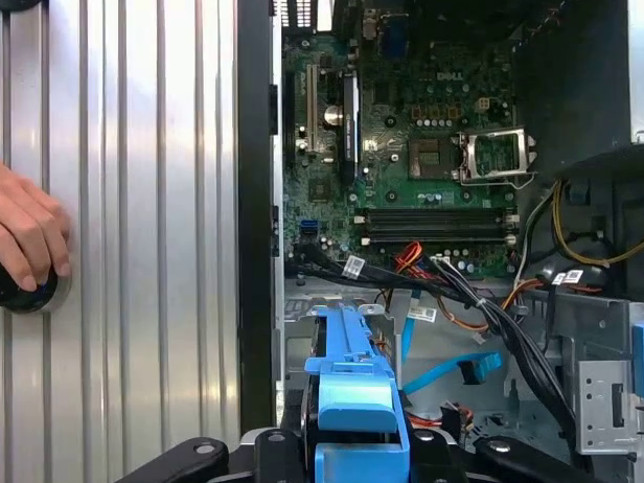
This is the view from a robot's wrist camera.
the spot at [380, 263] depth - 408 mm
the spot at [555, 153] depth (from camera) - 361 mm
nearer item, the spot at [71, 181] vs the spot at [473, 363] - the spot at [473, 363]
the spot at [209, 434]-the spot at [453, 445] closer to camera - the spot at [453, 445]
